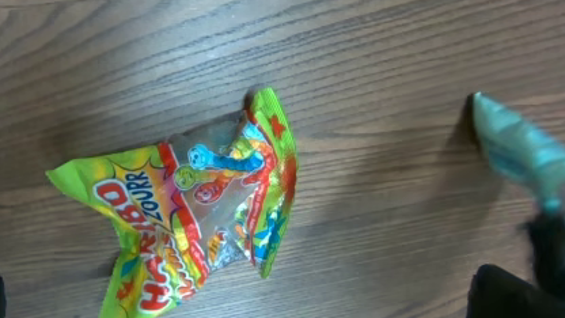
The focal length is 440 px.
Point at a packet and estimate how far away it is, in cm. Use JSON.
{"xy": [524, 152], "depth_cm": 31.7}
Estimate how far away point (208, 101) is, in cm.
33.1
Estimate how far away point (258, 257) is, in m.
0.326
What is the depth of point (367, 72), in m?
0.353
